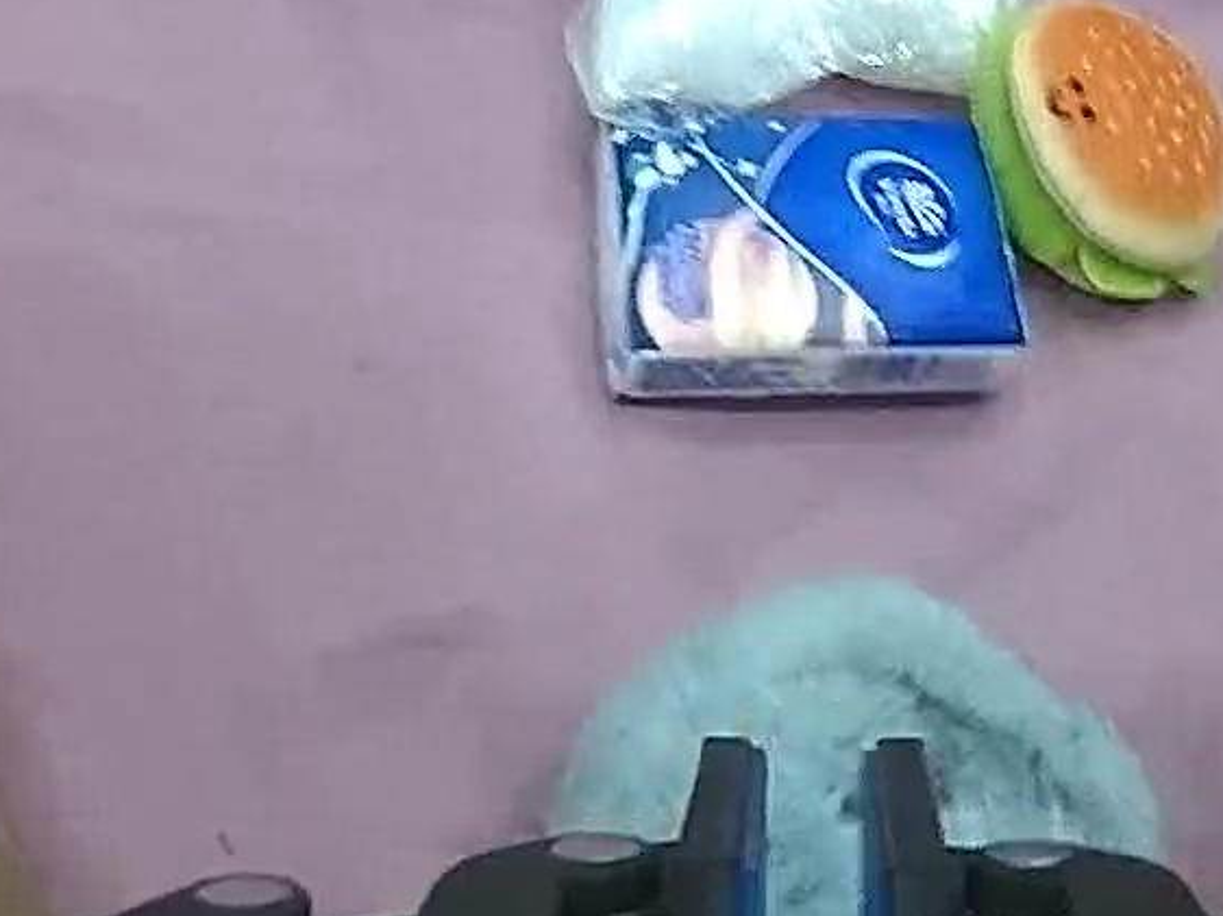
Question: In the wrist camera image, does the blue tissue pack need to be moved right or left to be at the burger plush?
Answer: Right.

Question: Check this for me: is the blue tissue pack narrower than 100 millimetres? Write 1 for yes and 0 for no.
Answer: 1

